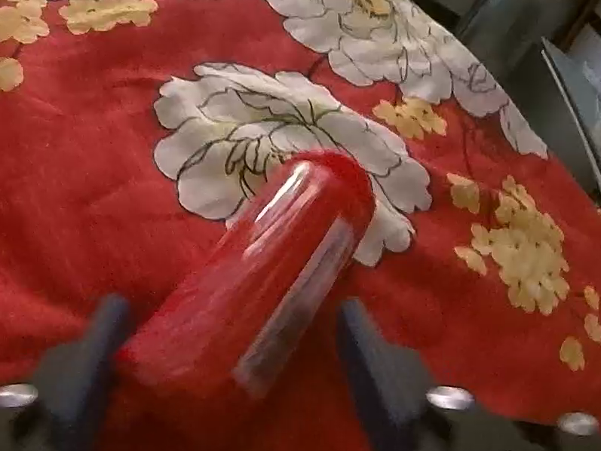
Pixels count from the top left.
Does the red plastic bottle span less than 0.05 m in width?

yes

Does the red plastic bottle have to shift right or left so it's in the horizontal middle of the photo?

right

